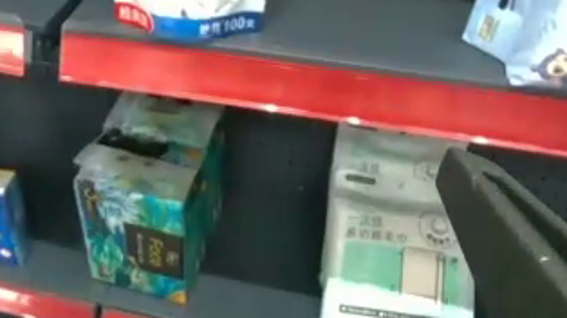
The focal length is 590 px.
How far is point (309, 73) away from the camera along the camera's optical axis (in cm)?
47.8

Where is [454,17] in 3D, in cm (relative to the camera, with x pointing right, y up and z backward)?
(14.2, 12.0, -55.4)

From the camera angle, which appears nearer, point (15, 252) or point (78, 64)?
point (78, 64)

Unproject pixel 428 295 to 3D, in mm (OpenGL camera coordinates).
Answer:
(167, -162, -738)

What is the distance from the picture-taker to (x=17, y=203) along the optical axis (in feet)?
2.302

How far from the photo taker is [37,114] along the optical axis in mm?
846

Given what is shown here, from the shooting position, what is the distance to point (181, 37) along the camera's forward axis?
0.474 m

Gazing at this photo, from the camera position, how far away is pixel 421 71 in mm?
479

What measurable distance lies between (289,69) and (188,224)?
0.842 ft

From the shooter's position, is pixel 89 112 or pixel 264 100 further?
pixel 89 112

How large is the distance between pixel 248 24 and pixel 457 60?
0.165 metres

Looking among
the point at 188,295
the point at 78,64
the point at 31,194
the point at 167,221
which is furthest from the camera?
the point at 31,194

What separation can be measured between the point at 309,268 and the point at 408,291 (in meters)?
0.138

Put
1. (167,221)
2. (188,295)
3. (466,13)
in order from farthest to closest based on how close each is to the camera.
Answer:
(188,295)
(167,221)
(466,13)

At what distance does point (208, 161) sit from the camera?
0.711 metres

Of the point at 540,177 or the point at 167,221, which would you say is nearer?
the point at 167,221

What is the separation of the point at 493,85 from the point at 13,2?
390 millimetres

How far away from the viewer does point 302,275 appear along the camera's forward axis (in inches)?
31.75

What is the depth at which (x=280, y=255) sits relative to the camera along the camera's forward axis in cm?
82.4

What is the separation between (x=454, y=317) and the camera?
735mm

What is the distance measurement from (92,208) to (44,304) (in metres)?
0.162

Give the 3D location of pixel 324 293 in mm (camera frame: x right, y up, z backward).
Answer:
(51, -176, -791)

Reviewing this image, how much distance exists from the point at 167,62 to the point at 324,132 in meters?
0.411
